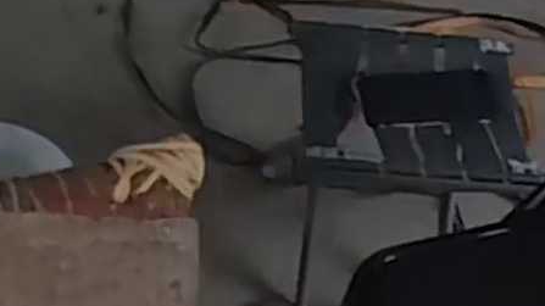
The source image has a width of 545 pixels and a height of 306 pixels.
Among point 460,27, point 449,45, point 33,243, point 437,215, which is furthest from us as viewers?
point 460,27

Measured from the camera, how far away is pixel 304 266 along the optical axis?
129.8 centimetres

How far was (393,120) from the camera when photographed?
44.64 inches

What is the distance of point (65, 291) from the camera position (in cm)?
63.7

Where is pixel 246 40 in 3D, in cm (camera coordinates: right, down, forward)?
(-4.4, -19.3, 159.3)

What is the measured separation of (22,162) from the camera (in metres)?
1.103

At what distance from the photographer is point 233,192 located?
4.455 ft

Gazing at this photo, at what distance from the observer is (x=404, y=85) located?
3.785ft

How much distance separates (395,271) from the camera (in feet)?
2.593

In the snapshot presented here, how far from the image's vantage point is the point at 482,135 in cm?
114.0

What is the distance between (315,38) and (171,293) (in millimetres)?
663

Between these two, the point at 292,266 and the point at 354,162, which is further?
the point at 292,266

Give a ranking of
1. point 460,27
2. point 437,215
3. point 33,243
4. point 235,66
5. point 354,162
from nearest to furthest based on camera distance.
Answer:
point 33,243 → point 354,162 → point 437,215 → point 235,66 → point 460,27

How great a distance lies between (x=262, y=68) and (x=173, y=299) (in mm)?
972

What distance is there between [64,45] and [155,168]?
0.874 meters

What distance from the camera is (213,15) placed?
1607 mm

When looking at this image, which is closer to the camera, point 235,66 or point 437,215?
point 437,215

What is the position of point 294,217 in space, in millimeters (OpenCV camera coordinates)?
(32, 94, 1346)

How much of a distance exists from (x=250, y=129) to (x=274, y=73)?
0.415 feet

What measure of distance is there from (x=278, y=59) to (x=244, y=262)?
446 mm

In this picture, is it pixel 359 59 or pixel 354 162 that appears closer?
pixel 354 162

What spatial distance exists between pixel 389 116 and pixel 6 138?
0.461 m

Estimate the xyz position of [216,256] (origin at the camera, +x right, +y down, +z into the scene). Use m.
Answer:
(-0.078, 0.143, 1.277)
